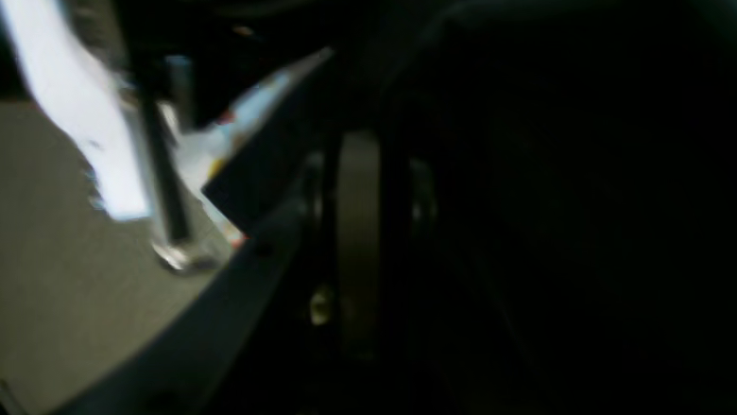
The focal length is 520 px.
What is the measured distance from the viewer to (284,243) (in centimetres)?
8.8

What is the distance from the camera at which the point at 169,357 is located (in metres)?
0.06

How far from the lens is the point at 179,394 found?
0.06m

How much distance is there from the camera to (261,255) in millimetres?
86

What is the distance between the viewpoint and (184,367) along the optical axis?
0.06m

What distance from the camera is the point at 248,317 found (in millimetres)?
71

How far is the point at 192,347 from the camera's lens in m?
0.07
